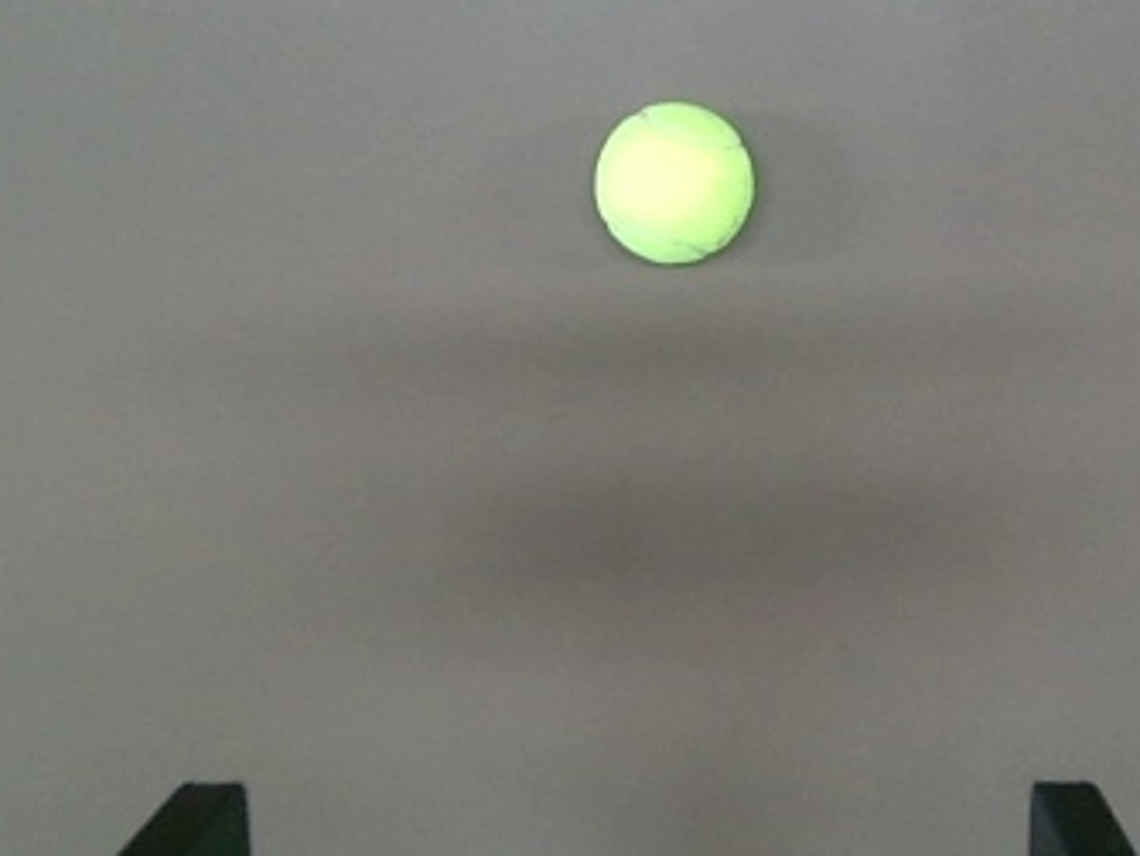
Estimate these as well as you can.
Prompt: What width must the gripper clear to close on the tennis ball?
Response: 6.4 centimetres

Prompt: Tell me the distance from the viewpoint to the tennis ball.
Response: 53.0 centimetres

